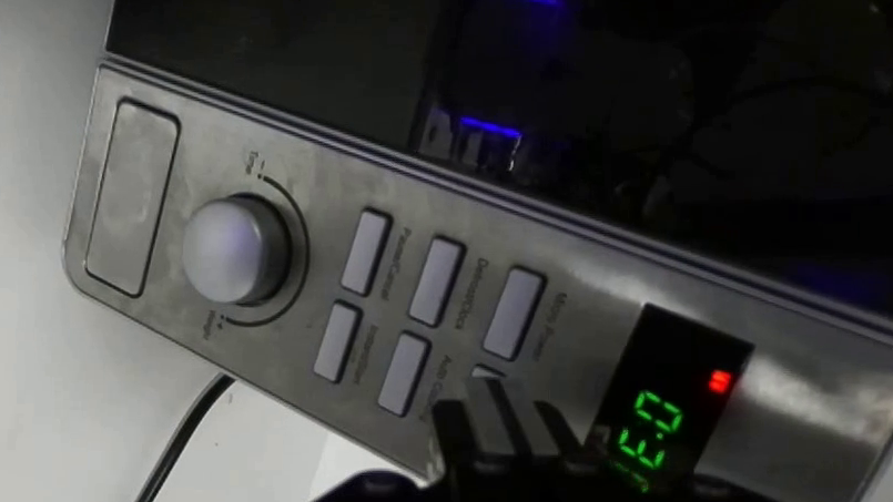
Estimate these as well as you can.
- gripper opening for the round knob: 3.1 cm
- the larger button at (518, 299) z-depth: 18.6 cm
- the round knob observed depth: 21.1 cm
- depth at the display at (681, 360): 17.1 cm
